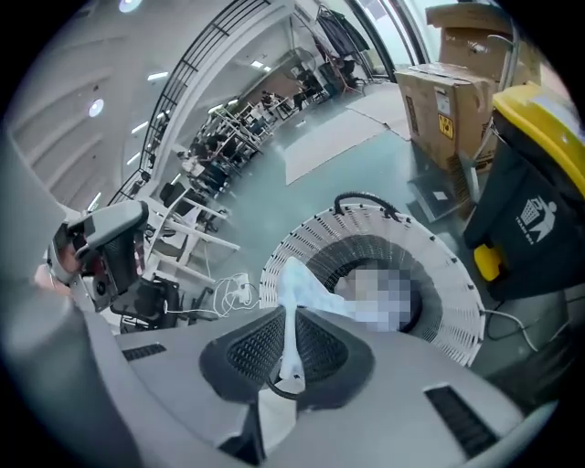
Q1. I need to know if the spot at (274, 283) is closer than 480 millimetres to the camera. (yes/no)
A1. yes

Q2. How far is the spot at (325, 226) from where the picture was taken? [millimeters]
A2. 353 millimetres

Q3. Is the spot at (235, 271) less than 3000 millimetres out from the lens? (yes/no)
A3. yes

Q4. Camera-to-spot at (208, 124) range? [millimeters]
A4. 3124 millimetres

